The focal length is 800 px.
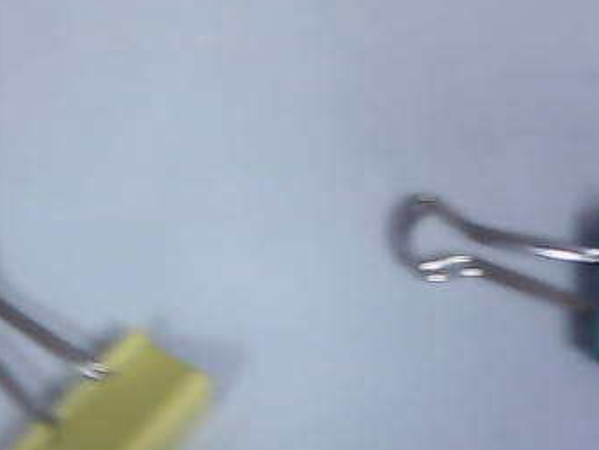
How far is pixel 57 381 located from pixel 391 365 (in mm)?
44

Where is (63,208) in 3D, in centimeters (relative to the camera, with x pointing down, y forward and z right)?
(-0.2, 11.1, -3.3)

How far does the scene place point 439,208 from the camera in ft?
0.399

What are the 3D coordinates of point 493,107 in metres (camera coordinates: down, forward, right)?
(-0.018, 0.131, 0.030)

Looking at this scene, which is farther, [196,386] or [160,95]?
[160,95]

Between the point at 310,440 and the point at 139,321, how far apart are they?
0.089 ft

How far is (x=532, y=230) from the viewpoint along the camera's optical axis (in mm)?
123

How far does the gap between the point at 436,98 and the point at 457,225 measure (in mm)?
22

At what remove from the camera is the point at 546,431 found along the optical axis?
11.0 cm

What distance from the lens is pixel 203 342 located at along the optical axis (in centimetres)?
10.6

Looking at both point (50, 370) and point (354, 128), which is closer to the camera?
point (50, 370)

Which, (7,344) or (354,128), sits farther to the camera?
(354,128)

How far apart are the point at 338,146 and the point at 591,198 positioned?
0.128ft

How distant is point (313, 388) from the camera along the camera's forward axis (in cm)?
10.7

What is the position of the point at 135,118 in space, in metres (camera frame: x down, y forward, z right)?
(-0.016, 0.119, -0.024)

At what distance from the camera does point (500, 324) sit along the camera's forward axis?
11.6 centimetres

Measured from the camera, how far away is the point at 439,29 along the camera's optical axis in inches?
5.34

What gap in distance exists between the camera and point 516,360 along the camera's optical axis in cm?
11.4

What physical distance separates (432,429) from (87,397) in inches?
1.78

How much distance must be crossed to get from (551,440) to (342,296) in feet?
0.110

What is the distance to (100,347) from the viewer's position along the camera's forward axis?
103mm
